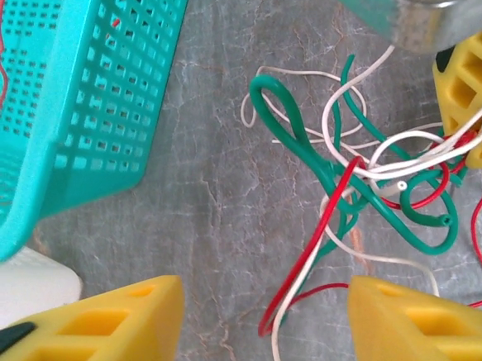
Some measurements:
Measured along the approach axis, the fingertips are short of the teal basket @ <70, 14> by 7.3 cm.
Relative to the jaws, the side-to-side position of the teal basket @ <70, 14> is 7.8 cm left.
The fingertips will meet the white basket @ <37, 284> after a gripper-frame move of 14.4 cm left, 8.2 cm down and 8.1 cm forward.
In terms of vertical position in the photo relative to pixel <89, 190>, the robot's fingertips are further down.
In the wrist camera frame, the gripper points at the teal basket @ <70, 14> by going up.
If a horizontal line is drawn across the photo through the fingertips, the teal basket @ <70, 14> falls above it.
